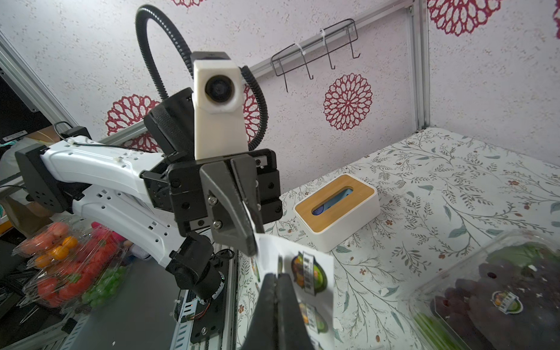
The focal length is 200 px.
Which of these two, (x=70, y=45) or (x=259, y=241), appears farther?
(x=70, y=45)

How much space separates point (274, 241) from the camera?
104mm

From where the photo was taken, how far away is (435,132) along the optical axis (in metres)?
0.65

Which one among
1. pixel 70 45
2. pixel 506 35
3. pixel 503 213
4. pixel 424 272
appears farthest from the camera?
pixel 70 45

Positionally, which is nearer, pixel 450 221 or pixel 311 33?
pixel 450 221

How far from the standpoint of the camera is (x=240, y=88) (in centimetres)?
14.6

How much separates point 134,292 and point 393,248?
2.328 feet

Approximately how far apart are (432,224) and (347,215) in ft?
0.54

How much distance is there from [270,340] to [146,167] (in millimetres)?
289

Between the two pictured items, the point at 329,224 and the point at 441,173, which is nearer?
the point at 329,224

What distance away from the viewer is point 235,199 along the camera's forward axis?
0.13m

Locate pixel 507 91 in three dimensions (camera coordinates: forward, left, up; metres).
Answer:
(0.468, -0.524, 0.179)

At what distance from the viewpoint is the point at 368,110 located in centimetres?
70.3

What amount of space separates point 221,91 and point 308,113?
22.21 inches

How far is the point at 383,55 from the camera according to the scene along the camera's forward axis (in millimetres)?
633

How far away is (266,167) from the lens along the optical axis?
0.18m

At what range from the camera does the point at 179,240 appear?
40.7cm

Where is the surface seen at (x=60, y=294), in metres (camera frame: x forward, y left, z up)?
(0.537, 0.590, -0.298)

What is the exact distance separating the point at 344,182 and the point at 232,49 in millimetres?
461

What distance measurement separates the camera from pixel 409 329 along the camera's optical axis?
0.999ft

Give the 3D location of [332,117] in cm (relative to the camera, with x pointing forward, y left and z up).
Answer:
(69.3, -18.2, 18.4)

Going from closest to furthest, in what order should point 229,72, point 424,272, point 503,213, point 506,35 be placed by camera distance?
1. point 229,72
2. point 424,272
3. point 503,213
4. point 506,35

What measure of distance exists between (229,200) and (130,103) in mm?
634
